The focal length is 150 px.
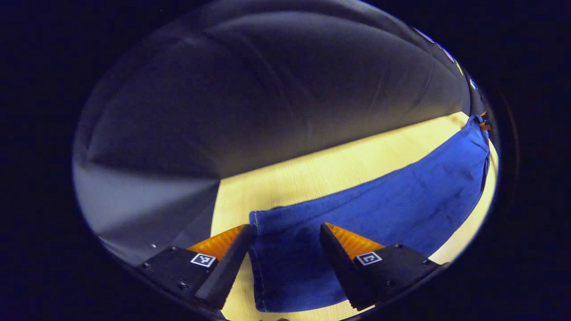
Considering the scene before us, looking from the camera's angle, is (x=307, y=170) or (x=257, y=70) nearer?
(x=257, y=70)

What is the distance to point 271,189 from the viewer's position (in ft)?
0.95

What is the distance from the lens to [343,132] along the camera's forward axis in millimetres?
270

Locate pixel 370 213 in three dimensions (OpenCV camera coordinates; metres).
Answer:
(0.140, 0.094, 0.190)

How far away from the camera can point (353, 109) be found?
0.717ft

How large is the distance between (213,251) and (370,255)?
0.381 feet

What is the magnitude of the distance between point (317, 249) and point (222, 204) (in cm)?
22.7

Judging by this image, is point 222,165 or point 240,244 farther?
point 222,165

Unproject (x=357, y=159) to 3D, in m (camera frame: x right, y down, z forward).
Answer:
(0.159, -0.009, 0.287)

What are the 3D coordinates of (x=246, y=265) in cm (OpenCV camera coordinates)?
(-6.6, 20.0, 17.9)

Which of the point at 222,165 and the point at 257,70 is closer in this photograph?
the point at 257,70

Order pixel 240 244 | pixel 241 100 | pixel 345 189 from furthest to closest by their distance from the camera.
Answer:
pixel 345 189 → pixel 241 100 → pixel 240 244

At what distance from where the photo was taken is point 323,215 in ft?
0.70

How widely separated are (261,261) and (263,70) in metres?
0.31

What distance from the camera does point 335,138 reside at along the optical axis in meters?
0.28

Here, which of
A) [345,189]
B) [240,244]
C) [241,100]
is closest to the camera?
[240,244]

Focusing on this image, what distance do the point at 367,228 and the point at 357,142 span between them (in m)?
0.23

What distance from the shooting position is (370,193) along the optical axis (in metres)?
0.22

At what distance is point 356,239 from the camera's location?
0.10 m

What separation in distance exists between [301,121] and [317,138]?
6.4cm

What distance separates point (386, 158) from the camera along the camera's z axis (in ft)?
0.87

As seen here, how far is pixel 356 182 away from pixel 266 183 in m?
0.19

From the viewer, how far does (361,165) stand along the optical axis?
273mm
